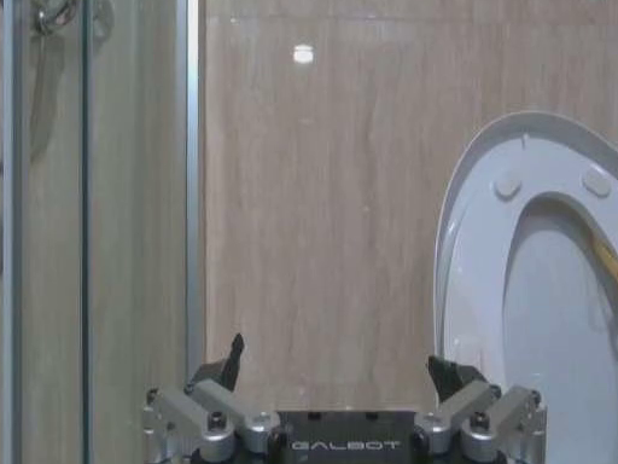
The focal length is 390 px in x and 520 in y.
How far from the camera would you say the surface at (40, 180) is? Looks like 0.365 m.
Tell me the depth offset from the lid at (559, 311) to the surface at (357, 367). The surface at (357, 367) is farther by 0.211 m.
In the actual world, the lid at (559, 311) is how far from the surface at (455, 145)? About 0.346 m, straight-line.
Estimate the distance from the camera to the surface at (455, 145). Estimated at 0.815 m.
Tell me the distance from the camera to the surface at (554, 10). Somewhere near 0.832 m.
